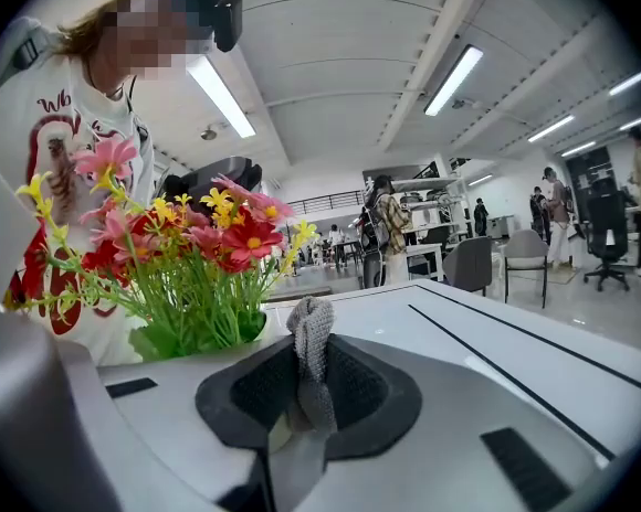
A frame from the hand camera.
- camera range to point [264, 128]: 2.15 m
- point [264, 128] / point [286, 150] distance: 0.78 m
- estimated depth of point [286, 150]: 2.90 m
